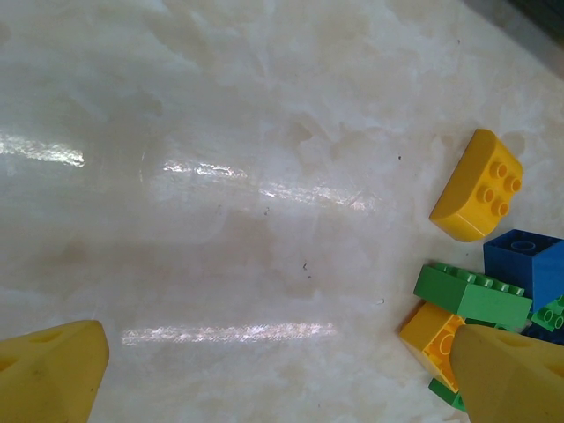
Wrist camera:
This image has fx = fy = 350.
Scanning the photo from top to bottom, which of the green brick @ column 472, row 295 or the green lego @ column 453, row 398 would you reach first? -> the green brick
Which half of the photo would you search to find the green brick @ column 472, row 295, left or right? -> right
Plotting raw top-origin pixel (x, y) centers on a standard y-up chart, which point sits nearer the chart's top, the green lego @ column 453, row 398 or the blue brick @ column 523, row 259? -> the green lego
